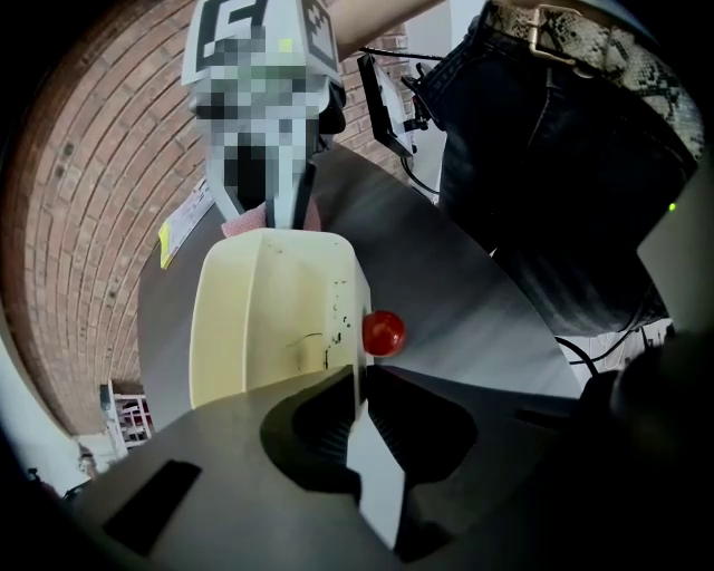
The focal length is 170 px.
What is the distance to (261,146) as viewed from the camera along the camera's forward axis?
0.08 metres

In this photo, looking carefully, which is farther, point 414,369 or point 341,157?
point 341,157

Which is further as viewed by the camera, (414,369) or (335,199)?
(335,199)

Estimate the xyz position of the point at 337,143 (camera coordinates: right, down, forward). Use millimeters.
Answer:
(-42, -279, 278)

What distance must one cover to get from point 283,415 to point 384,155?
0.95m

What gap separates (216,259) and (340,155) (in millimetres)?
272

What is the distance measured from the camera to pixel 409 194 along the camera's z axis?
0.20 m

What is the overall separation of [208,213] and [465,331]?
54.2cm

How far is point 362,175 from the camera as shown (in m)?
0.23

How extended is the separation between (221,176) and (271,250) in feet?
0.24

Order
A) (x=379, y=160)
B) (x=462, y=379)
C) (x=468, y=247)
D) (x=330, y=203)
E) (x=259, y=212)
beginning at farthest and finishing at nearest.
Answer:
(x=379, y=160) > (x=330, y=203) > (x=468, y=247) > (x=462, y=379) > (x=259, y=212)

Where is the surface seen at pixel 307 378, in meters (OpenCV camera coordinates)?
(-0.027, 0.050, 0.079)

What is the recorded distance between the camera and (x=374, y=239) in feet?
0.64

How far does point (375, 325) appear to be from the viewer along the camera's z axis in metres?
0.11

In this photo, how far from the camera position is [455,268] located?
0.17 metres

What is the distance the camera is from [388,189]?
21.3 cm

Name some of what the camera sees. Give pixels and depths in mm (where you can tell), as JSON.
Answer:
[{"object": "small red ball", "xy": [382, 331], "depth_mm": 111}, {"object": "cloth", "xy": [241, 223], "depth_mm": 96}, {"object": "box", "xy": [269, 311]}]

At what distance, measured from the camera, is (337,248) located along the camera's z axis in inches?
4.42
